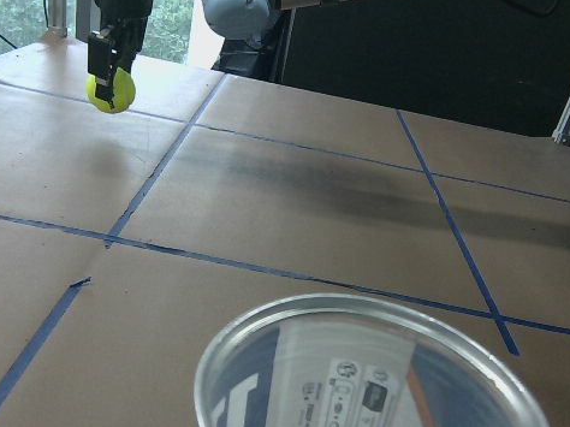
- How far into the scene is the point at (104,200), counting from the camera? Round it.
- 0.62 meters
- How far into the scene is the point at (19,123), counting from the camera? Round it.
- 0.77 meters
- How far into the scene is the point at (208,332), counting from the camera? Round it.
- 0.46 meters
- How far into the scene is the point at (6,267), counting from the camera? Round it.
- 0.48 meters
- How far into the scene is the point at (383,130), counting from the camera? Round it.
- 1.12 meters
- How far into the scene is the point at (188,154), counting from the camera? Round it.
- 0.79 meters
